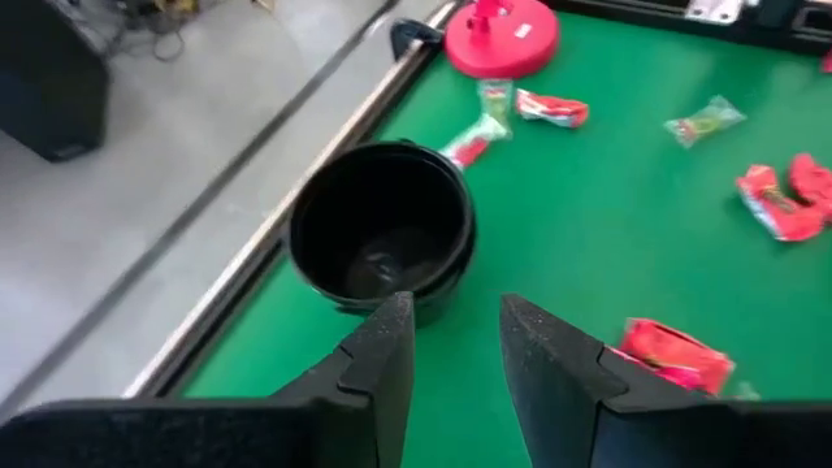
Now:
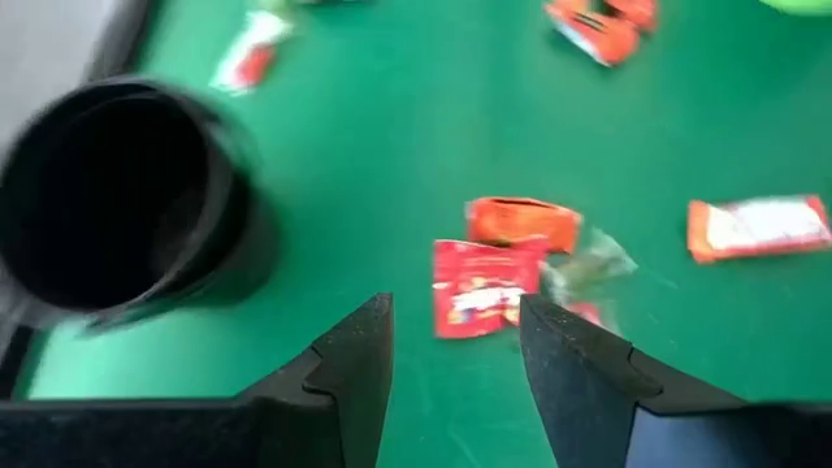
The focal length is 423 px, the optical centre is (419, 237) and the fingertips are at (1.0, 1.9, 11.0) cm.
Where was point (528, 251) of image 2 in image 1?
[675, 378]
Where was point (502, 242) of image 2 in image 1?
[652, 362]
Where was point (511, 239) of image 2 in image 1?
[660, 363]
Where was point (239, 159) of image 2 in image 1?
[473, 221]
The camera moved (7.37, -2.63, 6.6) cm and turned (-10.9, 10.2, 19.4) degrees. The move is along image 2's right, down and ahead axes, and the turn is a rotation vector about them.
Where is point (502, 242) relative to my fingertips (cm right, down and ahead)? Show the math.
In image 1: (652, 362)
Lens distortion: small
With the camera's turn undone = (652, 362) rotated by (10.9, -10.2, -19.4) degrees = (571, 210)
Disparity in x = 571 - 502 = 69 px
Pixels from centre = 571 - 419 = 152 px
Depth = (focal length · move right - pixels from centre · move ahead) / disparity = (423 · 7.37 - 152 · 6.6) / 69 = (3117.51 - 1003.2) / 69 = 2114.31 / 69 = 30.6 cm
Right of the camera = (x - centre x) · depth / focal length = (502 - 419) · 30.6 / 423 = 6.0 cm
Down from the camera = (y - centre y) · depth / focal length = (242 - 237) · 30.6 / 423 = 0.4 cm
From the fingertips = (right, down, depth) - fingertips = (6.0, 0.4, 30.6) - (1.0, 1.9, 11.0) = (5.0, -1.5, 19.6) cm
Between the fingers? no
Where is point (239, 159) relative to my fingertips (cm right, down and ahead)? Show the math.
In image 1: (473, 221)
Lens distortion: small
With the camera's turn undone = (473, 221) rotated by (10.9, -10.2, -19.4) degrees = (377, 136)
Disparity in x = 377 - 239 = 138 px
Pixels from centre = 377 - 419 = -42 px
Depth = (focal length · move right - pixels from centre · move ahead) / disparity = (423 · 7.37 - (-42) · 6.6) / 138 = (3117.51 - (-277.2)) / 138 = 3394.71 / 138 = 24.6 cm
Right of the camera = (x - centre x) · depth / focal length = (239 - 419) · 24.6 / 423 = -10.5 cm
Down from the camera = (y - centre y) · depth / focal length = (159 - 237) · 24.6 / 423 = -4.5 cm
From the fingertips = (right, down, depth) - fingertips = (-10.5, -4.5, 24.6) - (1.0, 1.9, 11.0) = (-11.5, -6.4, 13.6) cm
Between the fingers? no
